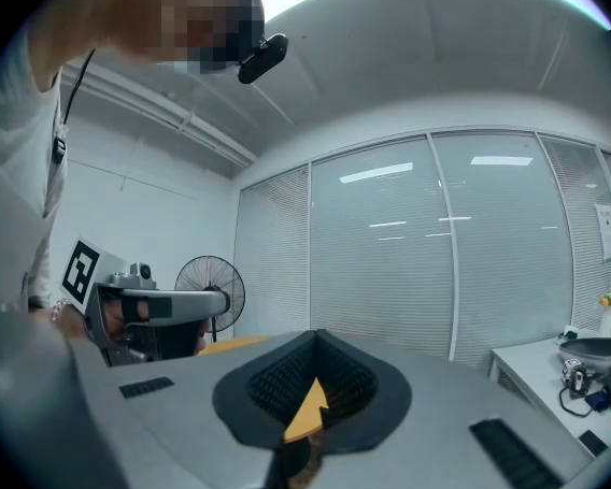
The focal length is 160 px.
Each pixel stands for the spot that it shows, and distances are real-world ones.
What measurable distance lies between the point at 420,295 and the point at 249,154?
7.614 ft

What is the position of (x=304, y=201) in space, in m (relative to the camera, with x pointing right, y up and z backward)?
(-0.007, 0.400, -1.492)

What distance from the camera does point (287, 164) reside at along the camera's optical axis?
168.5 centimetres

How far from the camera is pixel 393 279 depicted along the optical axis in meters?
1.016

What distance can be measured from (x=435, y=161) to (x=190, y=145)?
265.8 centimetres

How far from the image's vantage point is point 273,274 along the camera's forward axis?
1.561 m

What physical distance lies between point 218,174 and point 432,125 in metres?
2.503

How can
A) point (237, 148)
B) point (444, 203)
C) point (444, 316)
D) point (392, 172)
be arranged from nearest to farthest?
point (444, 316) < point (444, 203) < point (392, 172) < point (237, 148)

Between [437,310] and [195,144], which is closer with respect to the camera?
[437,310]

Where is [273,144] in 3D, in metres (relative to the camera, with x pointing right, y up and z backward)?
(-0.410, 1.267, -1.888)

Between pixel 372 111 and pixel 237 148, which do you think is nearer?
pixel 372 111

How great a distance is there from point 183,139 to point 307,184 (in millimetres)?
1775

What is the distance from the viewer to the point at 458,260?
796mm

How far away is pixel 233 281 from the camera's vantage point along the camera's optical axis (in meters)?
1.659

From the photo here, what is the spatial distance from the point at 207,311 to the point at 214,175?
2.426 metres

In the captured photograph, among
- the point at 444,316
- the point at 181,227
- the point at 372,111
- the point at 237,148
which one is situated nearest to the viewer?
the point at 444,316

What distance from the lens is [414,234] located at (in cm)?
97.8

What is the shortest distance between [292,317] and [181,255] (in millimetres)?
1371

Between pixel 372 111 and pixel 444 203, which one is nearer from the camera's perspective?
pixel 444 203

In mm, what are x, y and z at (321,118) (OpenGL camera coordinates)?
(156, 1401, -1565)

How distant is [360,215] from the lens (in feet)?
3.938

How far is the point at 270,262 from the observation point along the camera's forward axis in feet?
5.265

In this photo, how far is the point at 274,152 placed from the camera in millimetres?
1852
